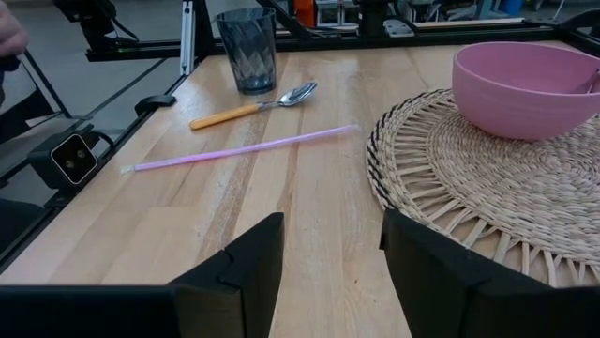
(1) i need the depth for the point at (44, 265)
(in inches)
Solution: 9.9 in
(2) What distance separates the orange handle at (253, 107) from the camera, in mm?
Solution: 438 mm
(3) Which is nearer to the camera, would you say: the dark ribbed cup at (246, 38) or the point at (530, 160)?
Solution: The point at (530, 160)
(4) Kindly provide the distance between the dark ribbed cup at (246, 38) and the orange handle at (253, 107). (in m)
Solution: 0.101 m
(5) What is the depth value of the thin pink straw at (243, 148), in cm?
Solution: 36.5 cm
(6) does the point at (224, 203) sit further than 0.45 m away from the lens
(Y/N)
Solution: N
